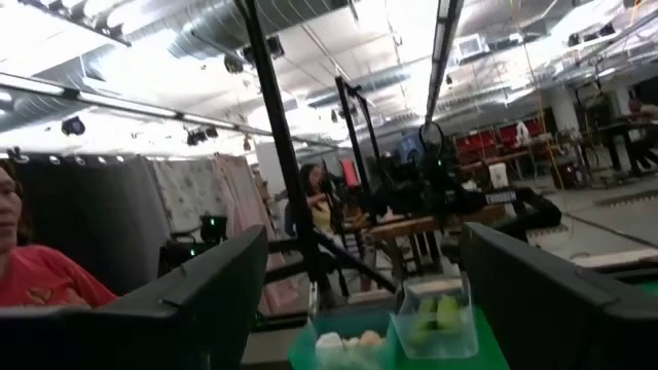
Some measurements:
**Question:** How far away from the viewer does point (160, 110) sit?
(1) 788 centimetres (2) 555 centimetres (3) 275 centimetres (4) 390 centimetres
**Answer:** 4

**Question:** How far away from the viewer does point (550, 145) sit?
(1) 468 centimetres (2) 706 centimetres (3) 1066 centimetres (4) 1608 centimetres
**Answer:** 1

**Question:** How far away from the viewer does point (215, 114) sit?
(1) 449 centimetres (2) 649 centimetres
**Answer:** 1

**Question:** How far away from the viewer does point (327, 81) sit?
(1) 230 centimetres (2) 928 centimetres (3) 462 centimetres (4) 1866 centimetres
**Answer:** 3

